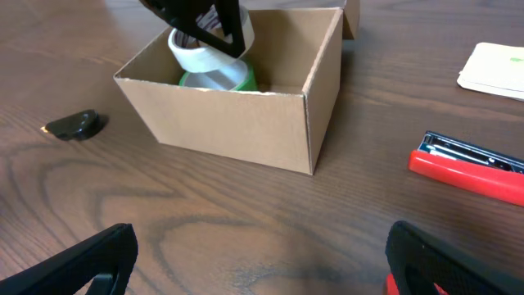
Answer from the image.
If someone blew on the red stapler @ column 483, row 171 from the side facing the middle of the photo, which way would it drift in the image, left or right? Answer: right
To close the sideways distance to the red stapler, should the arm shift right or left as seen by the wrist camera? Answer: right
